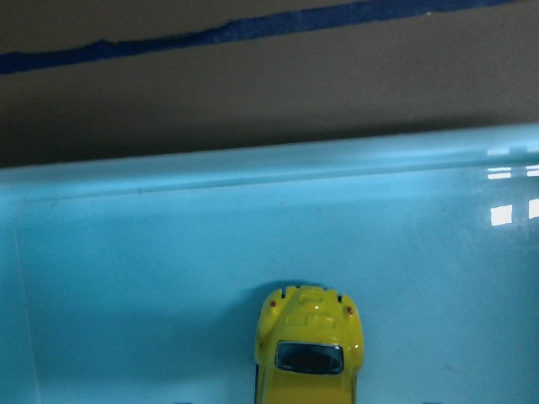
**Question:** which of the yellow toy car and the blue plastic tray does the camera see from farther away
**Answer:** The blue plastic tray.

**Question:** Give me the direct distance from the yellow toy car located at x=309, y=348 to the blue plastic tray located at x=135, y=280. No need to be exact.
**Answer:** 93 mm.

